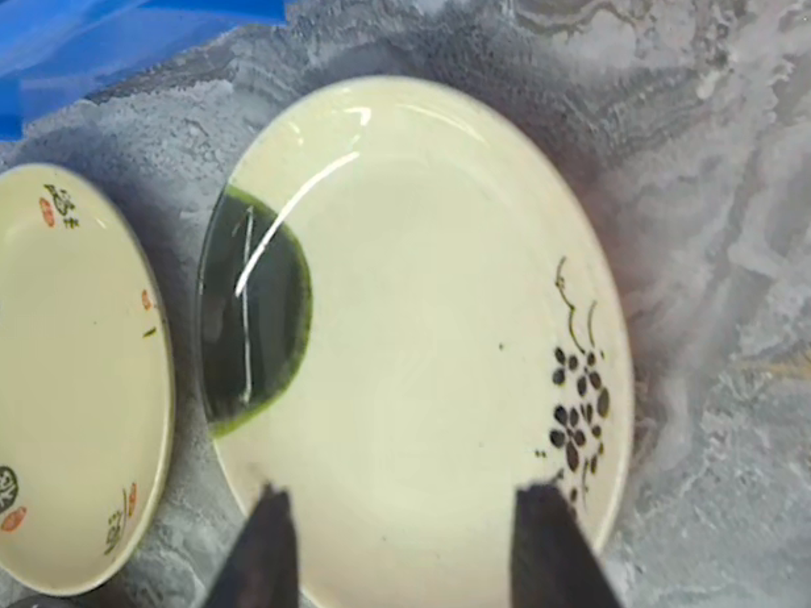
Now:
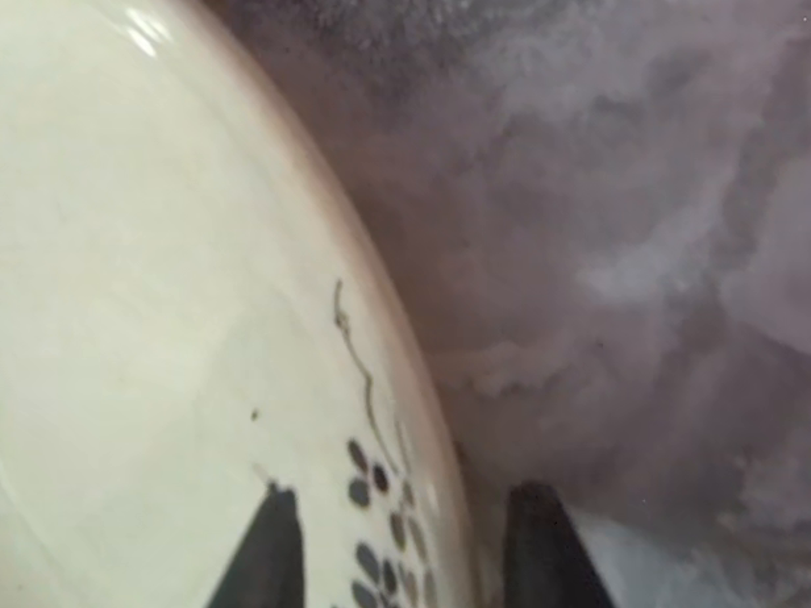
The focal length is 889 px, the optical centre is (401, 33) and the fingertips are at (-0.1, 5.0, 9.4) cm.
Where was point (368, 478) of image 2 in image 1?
[565, 366]
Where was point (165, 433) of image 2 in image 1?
[433, 369]
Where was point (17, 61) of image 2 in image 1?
[387, 166]
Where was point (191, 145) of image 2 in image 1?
[488, 201]
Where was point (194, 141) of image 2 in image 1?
[490, 199]
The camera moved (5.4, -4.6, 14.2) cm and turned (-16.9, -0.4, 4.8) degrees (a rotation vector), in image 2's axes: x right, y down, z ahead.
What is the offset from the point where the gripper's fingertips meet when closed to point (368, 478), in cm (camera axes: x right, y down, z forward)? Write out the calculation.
In image 1: (565, 366)
Lens distortion: small
Without the rotation = (565, 366) rotated by (16.9, 0.4, -4.8) degrees = (577, 76)
Parallax in y = 76 - 478 = -402 px
Pixels from centre = 76 - 33 = 43 px
Depth = (focal length * move down - pixels from centre * move ahead) / parallax = (889 * (-4.6) - 43 * 14.2) / (-402) = (-4089.4 - 610.6) / (-402) = -4700 / (-402) = 11.7 cm
Right of the camera: about -0.4 cm
Down from the camera: about 5.5 cm
Offset = (right, down, depth) - fingertips = (-0.4, 5.5, 11.7) - (-0.1, 5.0, 9.4) = (-0.3, 0.5, 2.3) cm
Between the fingers? no
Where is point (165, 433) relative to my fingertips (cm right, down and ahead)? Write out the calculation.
In image 1: (433, 369)
Lens distortion: small
Without the rotation = (433, 369) rotated by (16.9, 0.4, -4.8) degrees = (453, 89)
Parallax in y = 89 - 433 = -344 px
Pixels from centre = 89 - 33 = 56 px
Depth = (focal length * move down - pixels from centre * move ahead) / parallax = (889 * (-4.6) - 56 * 14.2) / (-344) = (-4089.4 - 795.2) / (-344) = -4884.6 / (-344) = 14.2 cm
Right of the camera: about -3.8 cm
Down from the camera: about 6.0 cm
Offset = (right, down, depth) - fingertips = (-3.8, 6.0, 14.2) - (-0.1, 5.0, 9.4) = (-3.7, 1.0, 4.8) cm
Between the fingers? no
